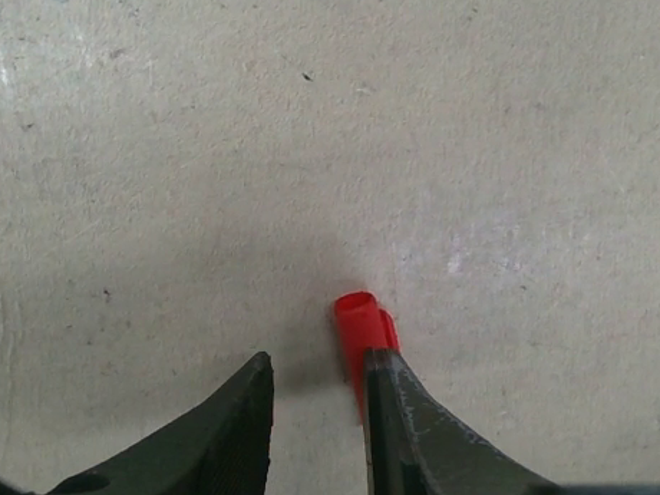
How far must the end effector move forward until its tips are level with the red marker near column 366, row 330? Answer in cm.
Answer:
0.8 centimeters.
